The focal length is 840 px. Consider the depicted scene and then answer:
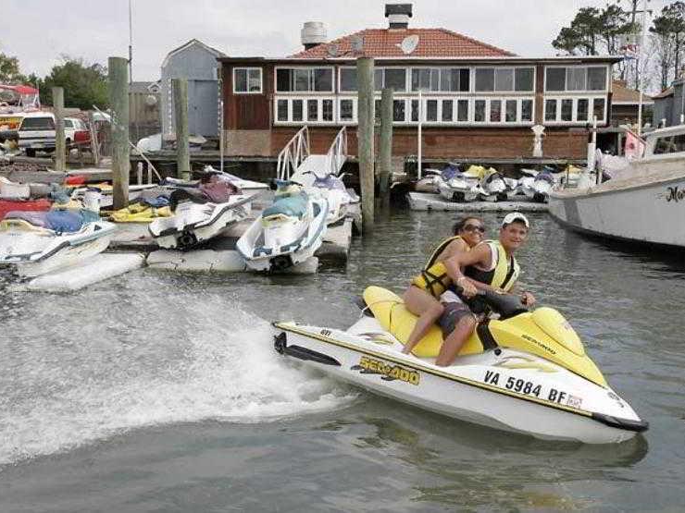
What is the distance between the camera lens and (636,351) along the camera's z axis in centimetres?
951

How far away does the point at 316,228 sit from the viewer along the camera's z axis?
14.9m

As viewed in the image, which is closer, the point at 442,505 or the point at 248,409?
the point at 442,505

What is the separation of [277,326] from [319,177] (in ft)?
44.5

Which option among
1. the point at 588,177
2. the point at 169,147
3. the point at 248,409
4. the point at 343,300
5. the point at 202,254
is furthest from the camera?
the point at 169,147

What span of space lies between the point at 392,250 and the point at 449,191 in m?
10.3

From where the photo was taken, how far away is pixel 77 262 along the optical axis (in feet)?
45.7

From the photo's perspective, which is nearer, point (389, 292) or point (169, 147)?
point (389, 292)

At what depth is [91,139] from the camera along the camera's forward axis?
34478mm

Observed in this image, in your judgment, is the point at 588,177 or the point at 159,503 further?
the point at 588,177

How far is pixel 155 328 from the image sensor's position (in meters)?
10.2

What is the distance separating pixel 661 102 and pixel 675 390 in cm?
5416

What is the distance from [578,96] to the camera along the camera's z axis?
32910 millimetres

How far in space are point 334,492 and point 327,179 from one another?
15.9 m

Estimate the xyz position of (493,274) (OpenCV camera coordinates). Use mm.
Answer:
(1314, 161, 7296)

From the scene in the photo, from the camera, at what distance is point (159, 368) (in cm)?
839

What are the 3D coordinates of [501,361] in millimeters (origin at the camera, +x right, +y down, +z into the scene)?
(1323, 879, 7003)

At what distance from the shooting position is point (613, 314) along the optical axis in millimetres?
11518

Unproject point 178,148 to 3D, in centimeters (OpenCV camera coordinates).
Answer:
(-507, -334, 2605)

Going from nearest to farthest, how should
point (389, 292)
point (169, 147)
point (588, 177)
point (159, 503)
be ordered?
point (159, 503) → point (389, 292) → point (588, 177) → point (169, 147)

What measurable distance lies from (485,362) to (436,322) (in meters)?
0.66

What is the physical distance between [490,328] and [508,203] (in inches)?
843

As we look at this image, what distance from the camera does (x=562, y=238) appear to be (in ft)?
67.5
